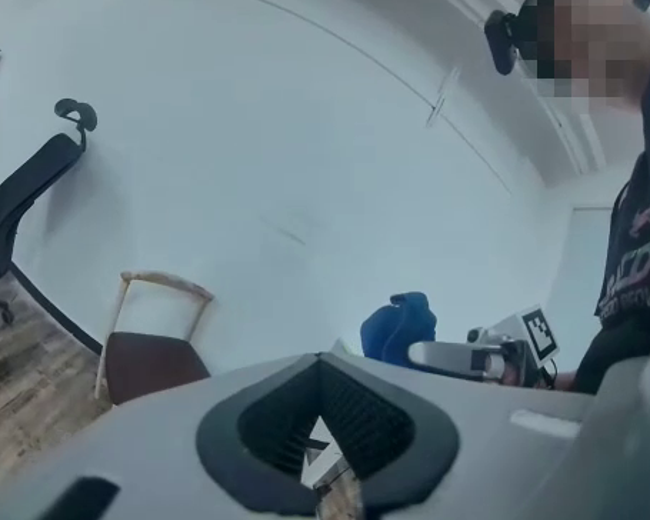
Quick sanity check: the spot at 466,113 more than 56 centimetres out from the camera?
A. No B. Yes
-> B. Yes
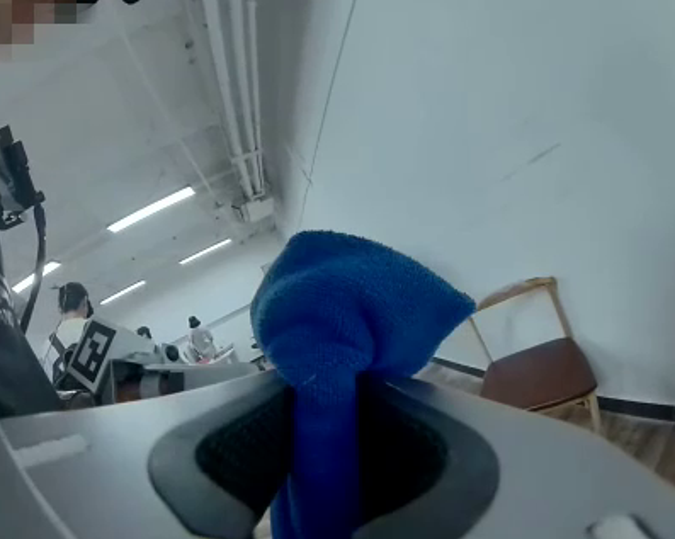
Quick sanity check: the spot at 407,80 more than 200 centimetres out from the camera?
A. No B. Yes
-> A. No
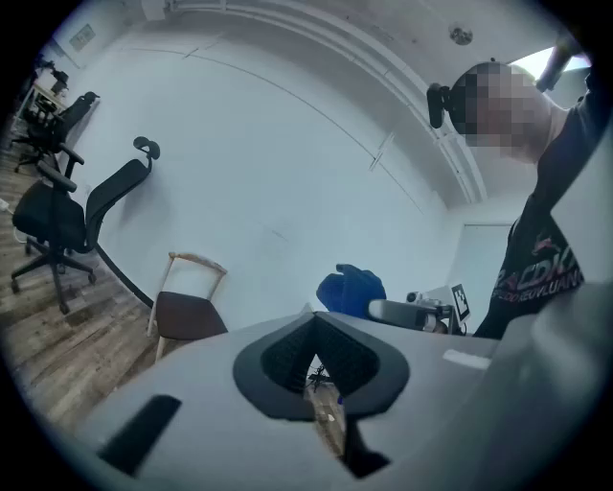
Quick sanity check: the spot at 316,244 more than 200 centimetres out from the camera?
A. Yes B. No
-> B. No
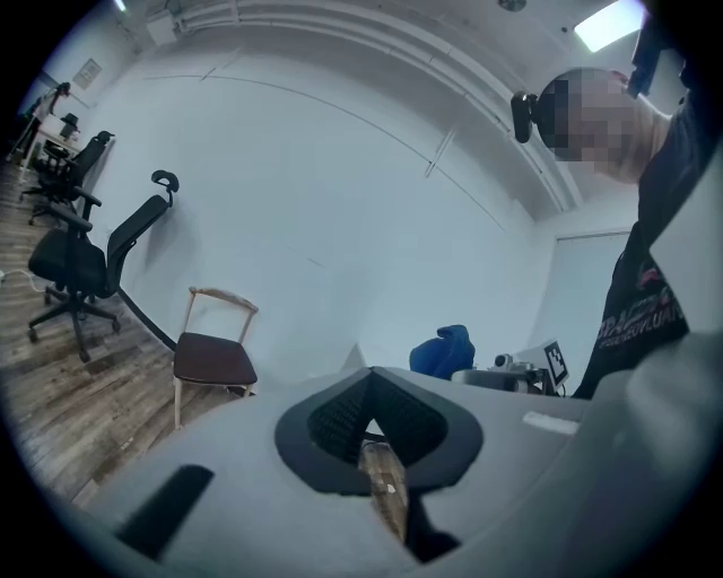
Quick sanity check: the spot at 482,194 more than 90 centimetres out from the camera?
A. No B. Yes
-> B. Yes
